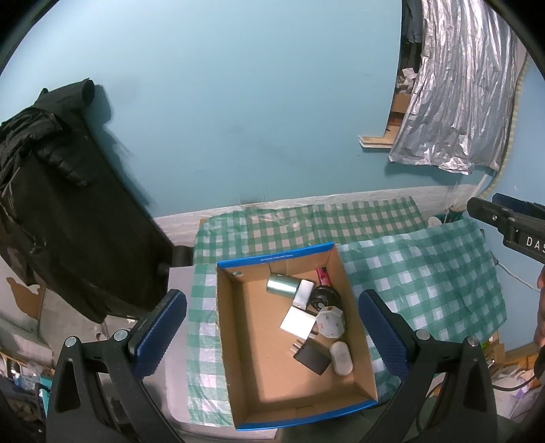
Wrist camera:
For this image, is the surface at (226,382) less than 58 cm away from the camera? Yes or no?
yes
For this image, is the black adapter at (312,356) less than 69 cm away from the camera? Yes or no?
yes
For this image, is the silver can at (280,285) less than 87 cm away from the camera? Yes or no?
yes
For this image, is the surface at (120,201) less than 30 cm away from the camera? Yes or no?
no
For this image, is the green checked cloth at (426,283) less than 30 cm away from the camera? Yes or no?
no
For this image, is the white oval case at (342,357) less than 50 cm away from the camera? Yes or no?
yes
